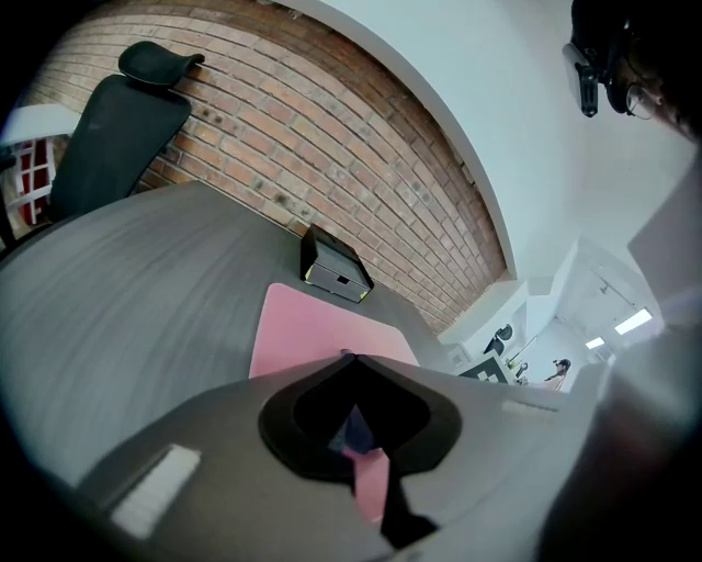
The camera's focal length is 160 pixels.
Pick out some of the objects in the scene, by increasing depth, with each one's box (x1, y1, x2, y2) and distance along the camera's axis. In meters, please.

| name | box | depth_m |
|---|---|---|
| pink mat | [249, 283, 418, 521] | 0.274 |
| black box | [301, 225, 374, 303] | 0.433 |
| black office chair | [484, 324, 513, 356] | 1.429 |

